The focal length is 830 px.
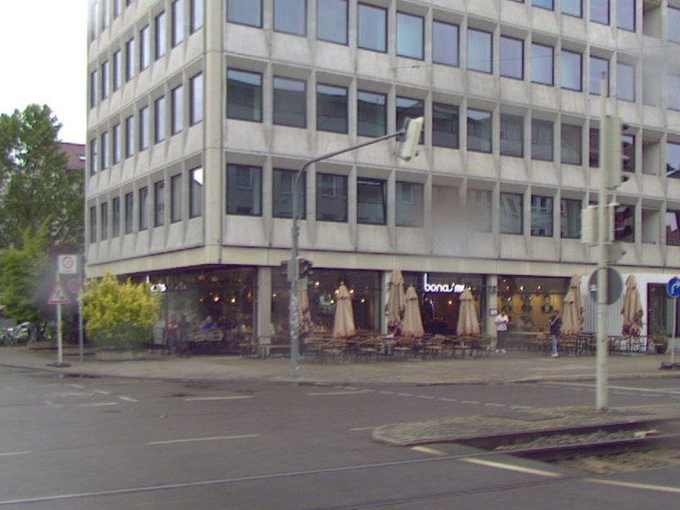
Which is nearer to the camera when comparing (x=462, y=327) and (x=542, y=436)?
(x=542, y=436)

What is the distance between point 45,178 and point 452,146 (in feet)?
105

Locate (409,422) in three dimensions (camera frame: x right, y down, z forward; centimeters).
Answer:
(84, 196, 1000)

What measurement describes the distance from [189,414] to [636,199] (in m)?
34.8

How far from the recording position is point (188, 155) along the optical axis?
30446 mm

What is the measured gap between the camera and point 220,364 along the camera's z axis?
23031 millimetres

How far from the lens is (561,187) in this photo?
3895 centimetres

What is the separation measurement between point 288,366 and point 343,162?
1181cm

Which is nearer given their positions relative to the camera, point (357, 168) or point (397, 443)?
point (397, 443)

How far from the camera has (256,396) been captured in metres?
14.8

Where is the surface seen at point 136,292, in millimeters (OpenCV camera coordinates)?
(-7148, 1237, 28446)

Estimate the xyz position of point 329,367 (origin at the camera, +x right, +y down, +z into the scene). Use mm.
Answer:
(-318, 2954, 22364)

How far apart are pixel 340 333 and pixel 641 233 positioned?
22.5 meters

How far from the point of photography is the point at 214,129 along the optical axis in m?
29.3

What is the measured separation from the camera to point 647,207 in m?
43.2

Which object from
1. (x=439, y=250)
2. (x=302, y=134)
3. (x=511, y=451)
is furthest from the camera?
(x=439, y=250)

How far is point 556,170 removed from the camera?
3857 cm

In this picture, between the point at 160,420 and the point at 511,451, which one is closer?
the point at 511,451

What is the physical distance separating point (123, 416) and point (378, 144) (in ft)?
76.0

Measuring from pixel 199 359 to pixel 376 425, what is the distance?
15.3 m

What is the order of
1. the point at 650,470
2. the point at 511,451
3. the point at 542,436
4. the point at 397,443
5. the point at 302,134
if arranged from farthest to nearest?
1. the point at 302,134
2. the point at 542,436
3. the point at 397,443
4. the point at 511,451
5. the point at 650,470

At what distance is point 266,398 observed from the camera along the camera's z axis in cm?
1431

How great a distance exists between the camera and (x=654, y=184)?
140 feet
